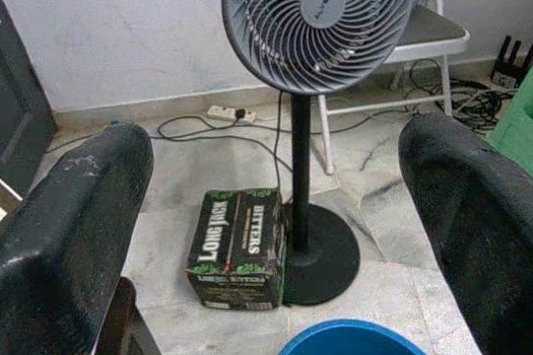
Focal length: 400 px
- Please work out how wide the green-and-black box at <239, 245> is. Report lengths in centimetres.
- ~20.2 centimetres
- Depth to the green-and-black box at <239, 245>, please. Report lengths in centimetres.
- ~85.5 centimetres
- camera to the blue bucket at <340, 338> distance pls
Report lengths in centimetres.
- ~62.9 centimetres
